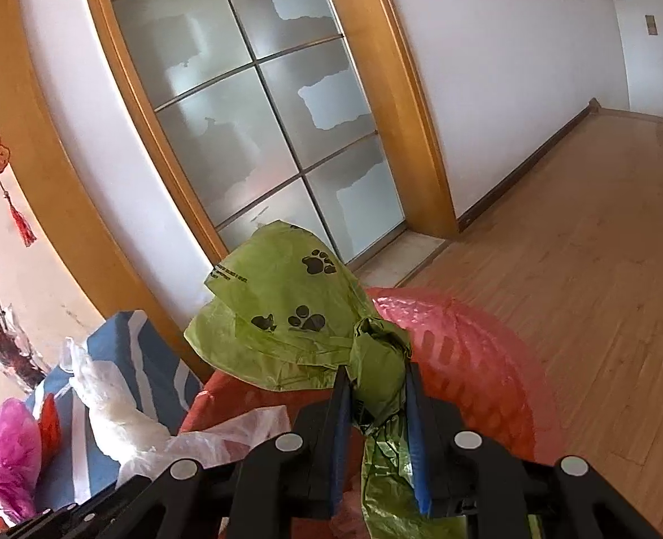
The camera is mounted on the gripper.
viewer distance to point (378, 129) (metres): 1.54
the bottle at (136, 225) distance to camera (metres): Not in this picture.
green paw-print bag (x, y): (289, 316)
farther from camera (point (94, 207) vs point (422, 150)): point (422, 150)
